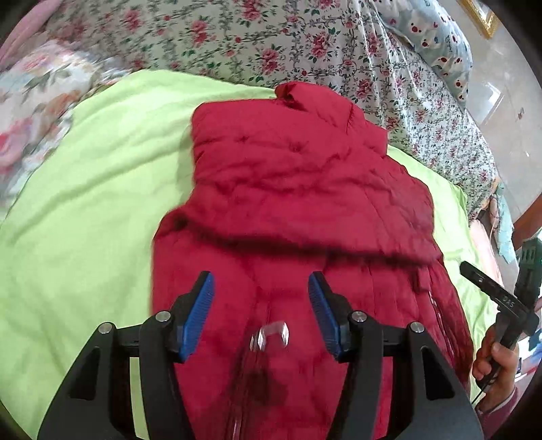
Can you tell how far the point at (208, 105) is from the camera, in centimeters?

Roughly 22.7 centimeters from the viewpoint.

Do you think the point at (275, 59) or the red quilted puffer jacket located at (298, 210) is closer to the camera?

the red quilted puffer jacket located at (298, 210)

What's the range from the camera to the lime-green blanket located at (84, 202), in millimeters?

The depth is 177 millimeters.

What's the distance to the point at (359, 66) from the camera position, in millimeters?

I'd say 312 millimeters.

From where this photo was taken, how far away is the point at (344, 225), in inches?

7.5 inches from the camera.

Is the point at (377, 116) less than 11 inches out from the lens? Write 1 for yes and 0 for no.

0

